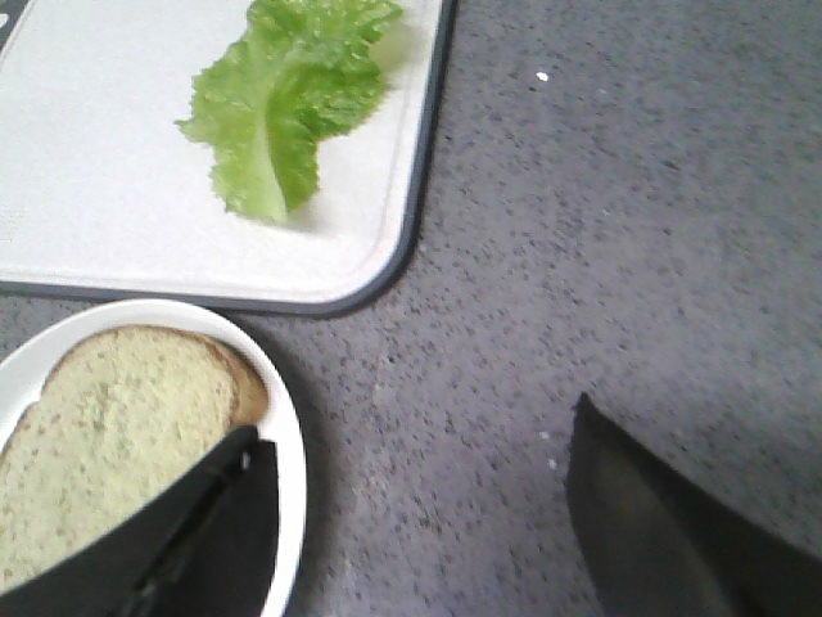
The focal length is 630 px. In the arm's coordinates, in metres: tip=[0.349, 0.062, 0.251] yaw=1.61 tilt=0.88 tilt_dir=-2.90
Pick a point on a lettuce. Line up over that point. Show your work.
Lettuce: at (289, 103)
Where the gripper would land: (512, 554)
Gap right in the image: about -0.092 m
Gap up in the image: about 0.220 m
Image right, in the arm's axes = (cos(yaw), sin(yaw)) = (cos(1.61), sin(1.61)) = (-0.039, 0.999)
Image up, in the arm's axes = (-sin(yaw), cos(yaw)) = (-0.999, -0.039)
Move = gap right * image right + gap up * image up = -0.092 * (-0.039, 0.999) + 0.220 * (-0.999, -0.039) = (-0.216, -0.100) m
Goal = tip + move = (0.349, 0.062) + (-0.216, -0.100) = (0.133, -0.038) m
Length of the move = sqrt((-0.216)^2 + (-0.100)^2) = 0.238 m
Lined up before the move (within 0.02 m)? 0.238 >= 0.02, so no
